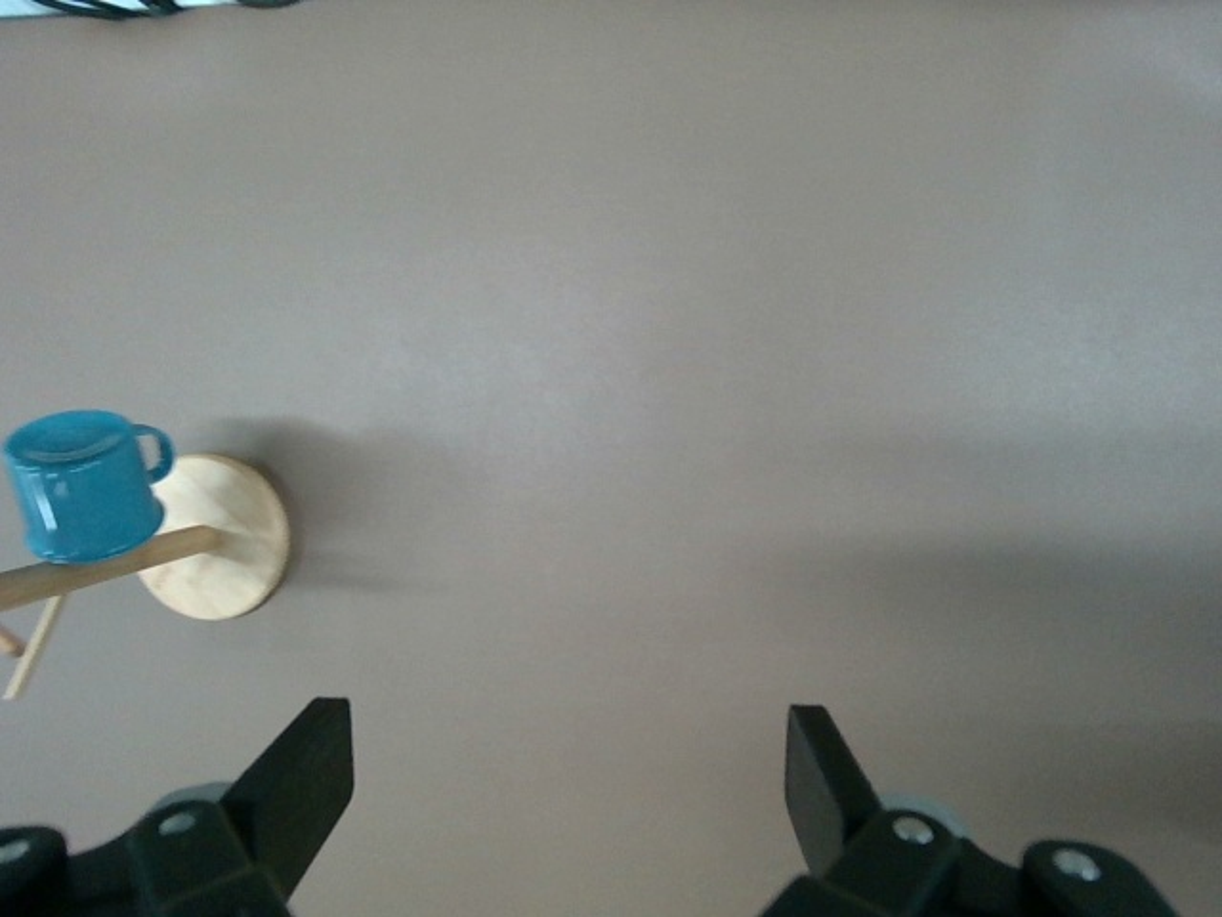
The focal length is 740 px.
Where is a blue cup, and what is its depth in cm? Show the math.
Location: (83, 476)
Endpoints: (78, 412), (115, 554)
Size in pixels = sqrt((115 - 78)**2 + (554 - 412)**2) = 147 px
Actual size ~ 8.8 cm
Depth = focal length * actual size / size in pixels = 740 * 8.8 / 147 = 44.3 cm
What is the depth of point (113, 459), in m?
0.43
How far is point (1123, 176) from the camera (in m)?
0.48
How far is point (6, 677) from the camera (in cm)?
61.8
